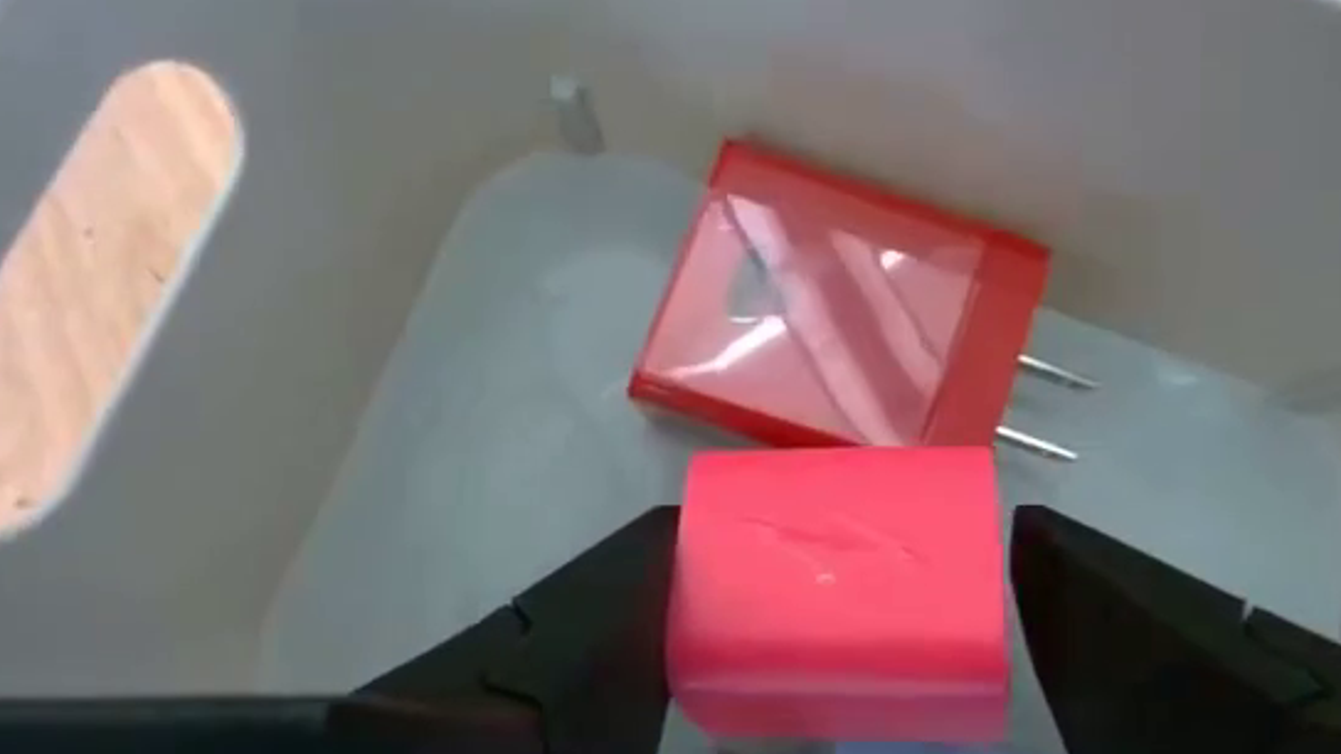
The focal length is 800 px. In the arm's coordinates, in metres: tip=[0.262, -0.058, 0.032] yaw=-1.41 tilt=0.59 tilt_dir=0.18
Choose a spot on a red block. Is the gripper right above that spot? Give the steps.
Red block: pixel (839, 592)
Spot straight below the gripper: (848, 535)
Offset right in the image ≈ -0.002 m
Offset up in the image ≈ -0.008 m
Image right, in the arm's axes = (cos(yaw), sin(yaw)) = (cos(-1.41), sin(-1.41)) = (0.160, -0.987)
Image up, in the arm's axes = (-sin(yaw), cos(yaw)) = (0.987, 0.160)
Move = offset right · image right + offset up · image up = -0.002 · (0.160, -0.987) + (-0.008) · (0.987, 0.160) = (-0.008, 0.001) m
Target = tip + move = (0.262, -0.058) + (-0.008, 0.001) = (0.254, -0.057) m
Length of the move = √((-0.008)² + 0.001²) = 0.008 m
Lined up (within 0.02 m)? 0.008 < 0.02, so yes
